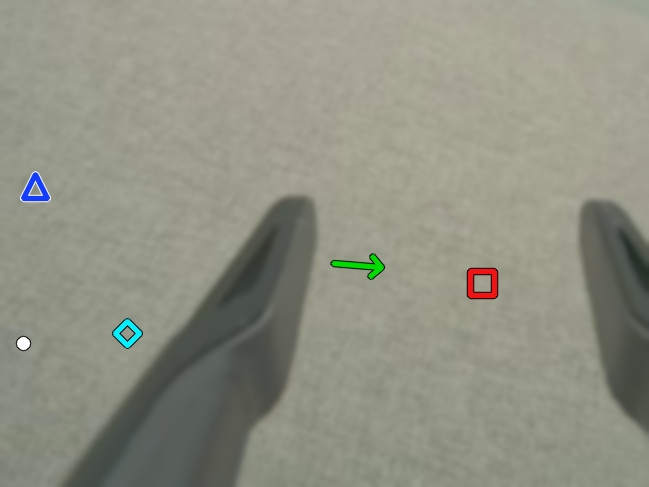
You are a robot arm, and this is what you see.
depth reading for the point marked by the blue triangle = 9.2 inches
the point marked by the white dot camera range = 7.8 inches
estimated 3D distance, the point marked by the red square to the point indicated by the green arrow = 1.4 inches
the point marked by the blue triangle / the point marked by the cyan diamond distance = 2.7 inches
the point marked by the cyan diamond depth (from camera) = 8.0 inches
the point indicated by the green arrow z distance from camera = 8.8 inches
